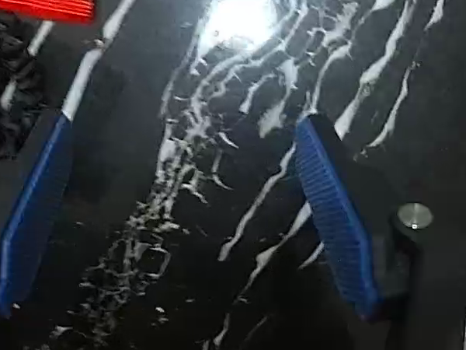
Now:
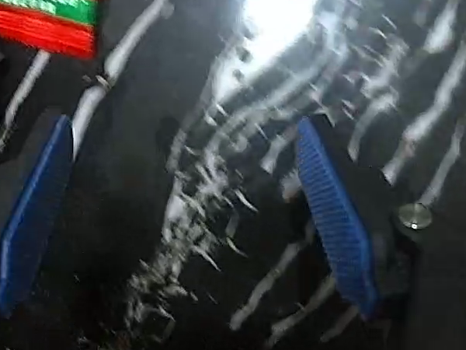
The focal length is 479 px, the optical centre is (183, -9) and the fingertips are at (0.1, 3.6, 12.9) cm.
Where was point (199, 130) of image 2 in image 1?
[185, 80]
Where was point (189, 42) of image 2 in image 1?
[174, 7]
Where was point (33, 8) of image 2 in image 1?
out of view
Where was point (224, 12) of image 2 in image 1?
out of view
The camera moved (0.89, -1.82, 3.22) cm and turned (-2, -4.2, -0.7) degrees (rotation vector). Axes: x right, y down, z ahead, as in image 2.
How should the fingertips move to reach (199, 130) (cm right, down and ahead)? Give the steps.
In image 1: (185, 80)
Lens distortion: small
Without the rotation = (185, 80) rotated by (2, 4.2, 0.7) degrees = (219, 63)
Shift in y = 63 - 130 = -67 px
Pixels from centre = 63 - (-9) = 72 px
Depth = (focal length × move down - pixels from centre × move ahead) / shift = (479 × (-1.82) - 72 × 3.22) / (-67) = (-871.78 - 231.84) / (-67) = -1103.62 / (-67) = 16.5 cm
Right of the camera = (x - centre x) × depth / focal length = (199 - 183) × 16.5 / 479 = 0.6 cm
Down from the camera = (y - centre y) × depth / focal length = (130 - (-9)) × 16.5 / 479 = 4.8 cm
From the fingertips = (right, down, depth) - fingertips = (0.6, 4.8, 16.5) - (0.1, 3.6, 12.9) = (0.5, 1.2, 3.6) cm
Between the fingers? no
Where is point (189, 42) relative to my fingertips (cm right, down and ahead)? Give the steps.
In image 1: (174, 7)
Lens distortion: small
Without the rotation = (174, 7) rotated by (2, 4.2, 0.7) degrees = (209, -10)
Shift in y = -10 - 42 = -52 px
Pixels from centre = -10 - (-9) = -1 px
Depth = (focal length × move down - pixels from centre × move ahead) / shift = (479 × (-1.82) - (-1) × 3.22) / (-52) = (-871.78 - (-3.22)) / (-52) = -868.56 / (-52) = 16.7 cm
Right of the camera = (x - centre x) × depth / focal length = (189 - 183) × 16.7 / 479 = 0.2 cm
Down from the camera = (y - centre y) × depth / focal length = (42 - (-9)) × 16.7 / 479 = 1.8 cm
From the fingertips = (right, down, depth) - fingertips = (0.2, 1.8, 16.7) - (0.1, 3.6, 12.9) = (0.1, -1.8, 3.8) cm
Between the fingers? no
